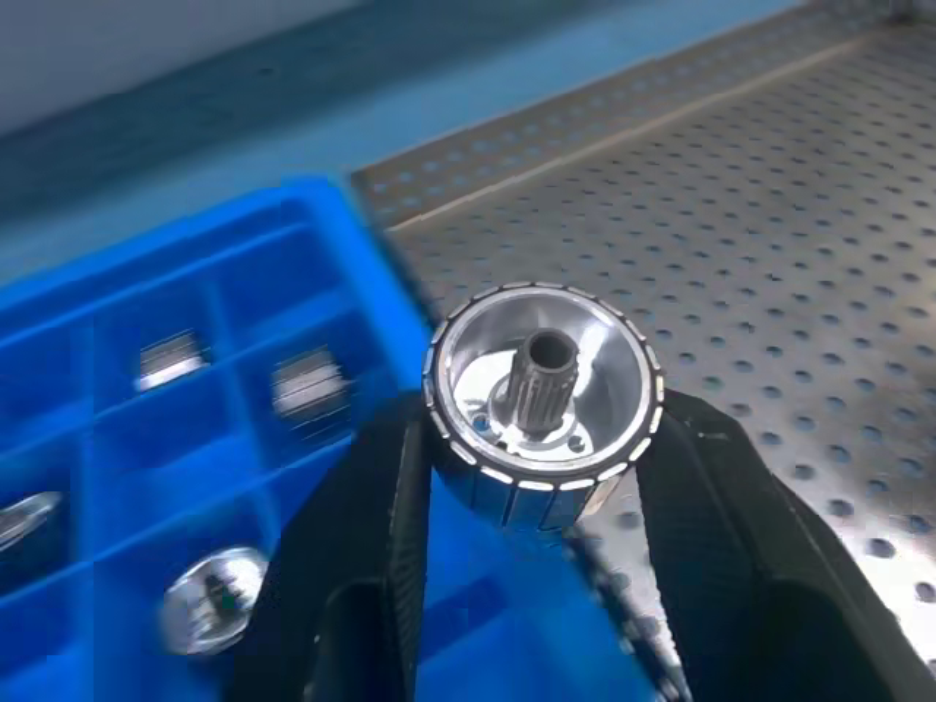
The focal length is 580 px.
Does the metal roller at (x=543, y=407) measure less than 7 centimeters from side to side?
Yep
Tell me the distance from the camera to the metal roller at (x=543, y=407). (Unit: centimetres)
About 9.0 centimeters
